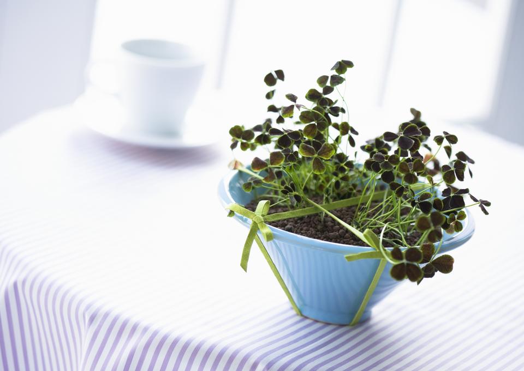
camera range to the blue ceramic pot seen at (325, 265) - 57 centimetres
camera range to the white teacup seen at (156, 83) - 85 centimetres
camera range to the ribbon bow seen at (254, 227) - 57 centimetres
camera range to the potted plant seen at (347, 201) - 61 centimetres
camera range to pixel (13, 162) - 78 centimetres
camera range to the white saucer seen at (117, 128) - 87 centimetres
